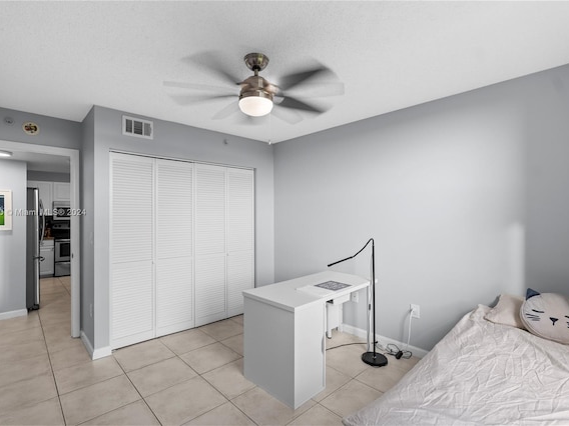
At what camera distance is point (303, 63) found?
7.07 ft

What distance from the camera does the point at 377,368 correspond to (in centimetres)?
287

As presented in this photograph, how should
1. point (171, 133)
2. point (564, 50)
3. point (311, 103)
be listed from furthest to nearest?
1. point (171, 133)
2. point (311, 103)
3. point (564, 50)

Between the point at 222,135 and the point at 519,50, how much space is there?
3.13 metres

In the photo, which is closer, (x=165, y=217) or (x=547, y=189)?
(x=547, y=189)

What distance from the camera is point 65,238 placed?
667 cm

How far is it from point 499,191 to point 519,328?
1086 mm

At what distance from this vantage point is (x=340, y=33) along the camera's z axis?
1.83 meters

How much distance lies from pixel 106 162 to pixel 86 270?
3.98 feet

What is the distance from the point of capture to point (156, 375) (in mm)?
2721

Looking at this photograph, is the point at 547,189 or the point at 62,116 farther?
the point at 62,116

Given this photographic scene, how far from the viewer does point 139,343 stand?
335 centimetres

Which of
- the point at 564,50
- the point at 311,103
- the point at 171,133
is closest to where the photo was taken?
the point at 564,50

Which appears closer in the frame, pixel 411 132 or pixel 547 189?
pixel 547 189

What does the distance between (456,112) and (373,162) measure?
36.2 inches

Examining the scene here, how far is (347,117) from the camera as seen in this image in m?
3.42

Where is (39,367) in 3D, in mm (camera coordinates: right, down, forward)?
(-2323, 1467, 2813)

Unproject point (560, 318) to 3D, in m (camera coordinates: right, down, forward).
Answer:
(1.82, 0.70, 2.03)

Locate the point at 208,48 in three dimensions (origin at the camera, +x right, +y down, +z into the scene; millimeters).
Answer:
(-496, -1080, 1966)

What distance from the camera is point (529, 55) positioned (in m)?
2.14

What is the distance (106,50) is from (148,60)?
26 centimetres

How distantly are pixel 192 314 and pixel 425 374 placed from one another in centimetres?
290

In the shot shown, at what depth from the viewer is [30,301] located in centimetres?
453
